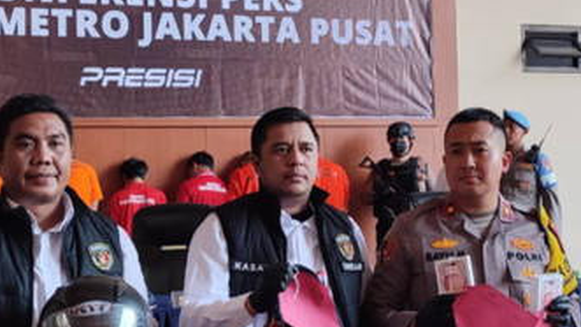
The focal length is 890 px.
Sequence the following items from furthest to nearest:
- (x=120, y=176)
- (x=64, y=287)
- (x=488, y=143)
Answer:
(x=120, y=176) → (x=488, y=143) → (x=64, y=287)

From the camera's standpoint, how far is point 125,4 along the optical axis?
679 centimetres

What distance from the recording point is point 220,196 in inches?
260

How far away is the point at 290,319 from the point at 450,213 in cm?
52

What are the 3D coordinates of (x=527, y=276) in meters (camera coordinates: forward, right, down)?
(2.01, 0.54, 0.26)

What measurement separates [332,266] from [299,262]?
0.25 feet

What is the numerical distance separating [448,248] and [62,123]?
0.90m

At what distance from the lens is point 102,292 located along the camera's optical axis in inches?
63.3

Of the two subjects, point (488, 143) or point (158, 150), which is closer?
point (488, 143)

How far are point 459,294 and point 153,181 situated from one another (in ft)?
17.1

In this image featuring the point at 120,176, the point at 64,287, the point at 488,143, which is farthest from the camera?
the point at 120,176

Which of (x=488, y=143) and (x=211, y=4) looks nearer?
(x=488, y=143)

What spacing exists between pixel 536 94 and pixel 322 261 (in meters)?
6.24

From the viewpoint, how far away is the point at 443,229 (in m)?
2.08

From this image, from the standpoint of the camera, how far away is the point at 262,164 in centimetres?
209

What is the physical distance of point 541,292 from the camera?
189cm

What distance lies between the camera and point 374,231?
23.7 feet

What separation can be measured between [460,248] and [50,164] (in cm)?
93

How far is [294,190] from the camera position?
203cm

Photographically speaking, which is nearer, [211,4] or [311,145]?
[311,145]

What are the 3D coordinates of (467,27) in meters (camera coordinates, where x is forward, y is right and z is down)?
(7.70, 1.56, -1.20)

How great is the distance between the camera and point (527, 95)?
25.7 feet

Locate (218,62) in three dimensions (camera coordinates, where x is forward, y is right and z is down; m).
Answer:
(6.98, -0.56, -0.79)
